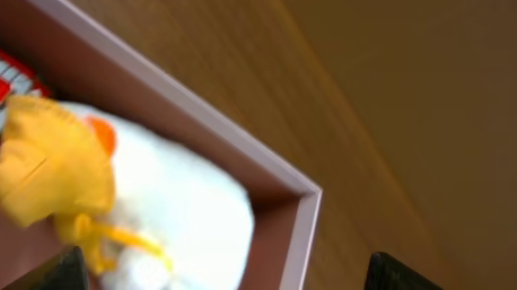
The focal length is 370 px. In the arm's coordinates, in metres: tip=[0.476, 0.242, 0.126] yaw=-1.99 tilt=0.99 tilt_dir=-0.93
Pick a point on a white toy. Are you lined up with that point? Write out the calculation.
White toy: pixel (161, 238)
Where the gripper would land if lowered vertically: (130, 268)
Gap right in the picture ≈ 0.011 m
Gap up in the picture ≈ 0.012 m
Picture right, in the arm's axes = (cos(yaw), sin(yaw)) = (cos(-1.99), sin(-1.99)) = (-0.407, -0.913)
Picture up, in the arm's axes = (-sin(yaw), cos(yaw)) = (0.913, -0.407)
Move = gap right · picture right + gap up · picture up = 0.011 · (-0.407, -0.913) + 0.012 · (0.913, -0.407) = (0.006, -0.015) m
Target = tip + move = (0.476, 0.242) + (0.006, -0.015) = (0.482, 0.227) m
Length of the move = √(0.006² + (-0.015)²) = 0.016 m
Lined up (within 0.02 m)? 0.016 < 0.02, so yes
